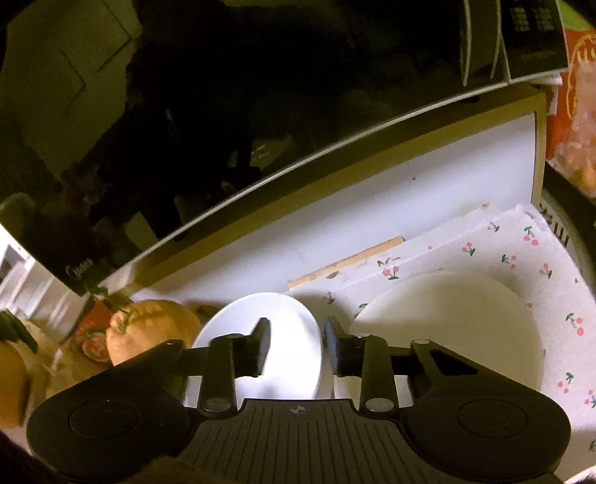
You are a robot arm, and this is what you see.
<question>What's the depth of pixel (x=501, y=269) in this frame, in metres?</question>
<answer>0.167</answer>
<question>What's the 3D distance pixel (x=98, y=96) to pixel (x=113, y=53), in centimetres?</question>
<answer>2.4</answer>
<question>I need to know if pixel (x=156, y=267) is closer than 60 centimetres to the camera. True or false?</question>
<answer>True</answer>
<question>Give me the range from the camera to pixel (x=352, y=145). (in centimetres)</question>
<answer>19.6</answer>
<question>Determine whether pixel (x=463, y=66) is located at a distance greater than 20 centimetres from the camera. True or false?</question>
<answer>False</answer>
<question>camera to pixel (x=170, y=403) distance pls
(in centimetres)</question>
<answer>5.3</answer>
